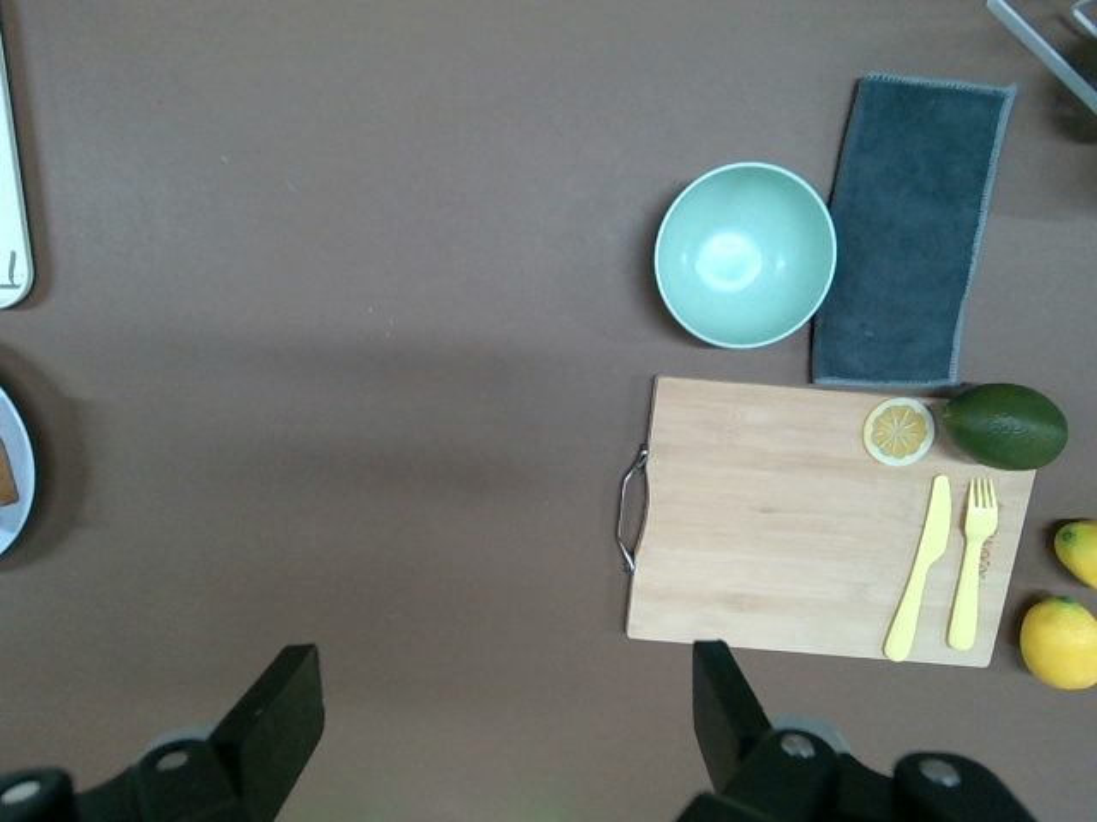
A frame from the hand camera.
[request] Tell me if the lemon slice is wider than 40 mm.
[reply] Yep.
[request] What's the distance from my viewpoint to the lemon slice? Use mm.
[reply] I'd estimate 551 mm.
